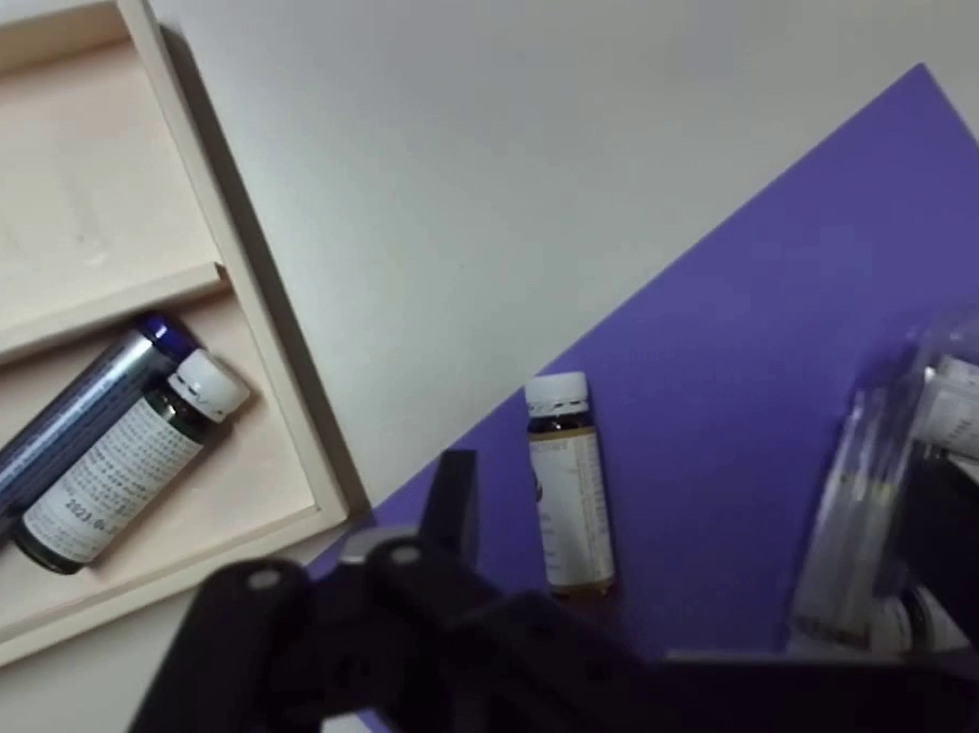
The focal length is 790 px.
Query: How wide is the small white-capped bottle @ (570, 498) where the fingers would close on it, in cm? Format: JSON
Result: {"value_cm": 2.3}
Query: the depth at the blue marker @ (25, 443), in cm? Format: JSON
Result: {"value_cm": 24.0}
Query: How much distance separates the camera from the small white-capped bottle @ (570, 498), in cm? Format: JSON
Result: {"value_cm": 27.1}
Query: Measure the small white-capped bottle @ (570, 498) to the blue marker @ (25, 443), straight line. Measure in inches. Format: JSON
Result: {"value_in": 6.7}
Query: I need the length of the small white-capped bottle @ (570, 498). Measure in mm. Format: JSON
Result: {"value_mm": 75}
